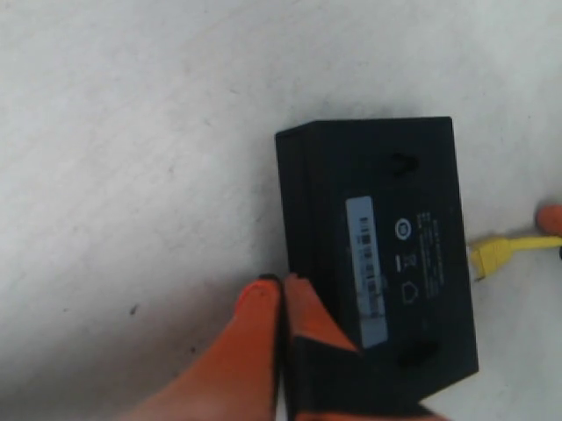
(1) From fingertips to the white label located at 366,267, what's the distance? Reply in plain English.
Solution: Straight-line range from the fingertips to the white label located at 366,267: 2.5 centimetres.
